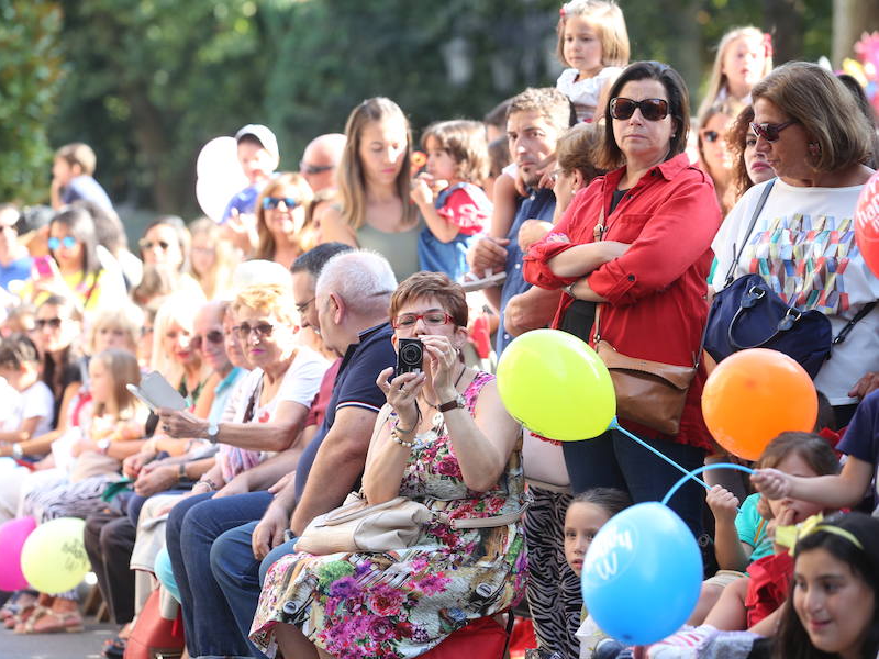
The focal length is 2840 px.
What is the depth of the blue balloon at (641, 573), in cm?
691.8
